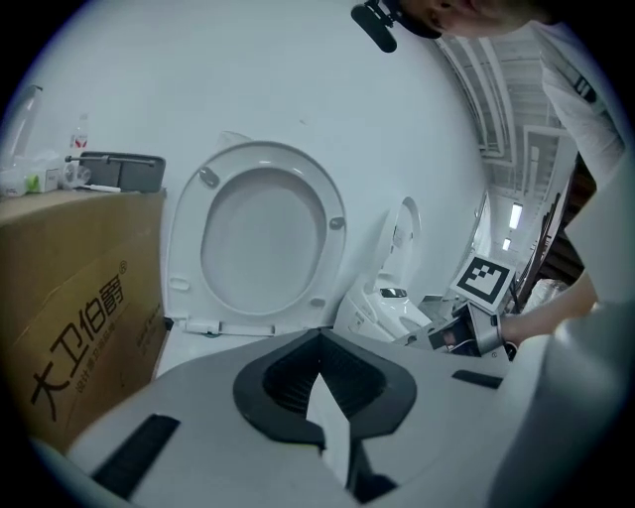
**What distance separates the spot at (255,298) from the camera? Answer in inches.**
~12.1 in

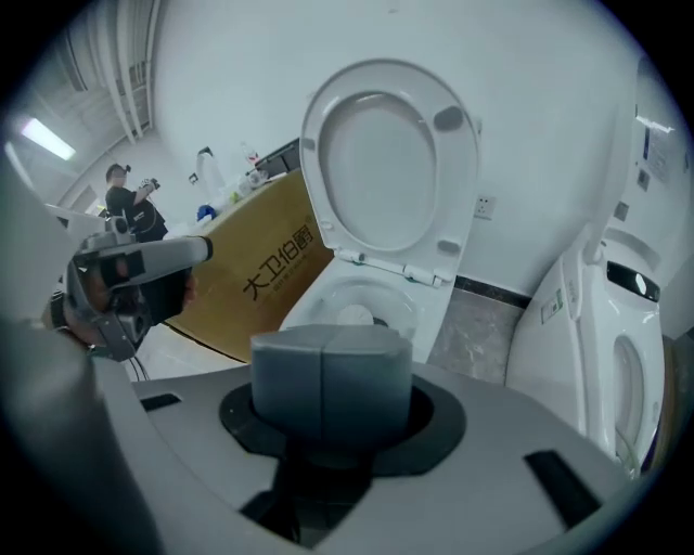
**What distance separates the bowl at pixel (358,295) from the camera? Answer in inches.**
~20.4 in

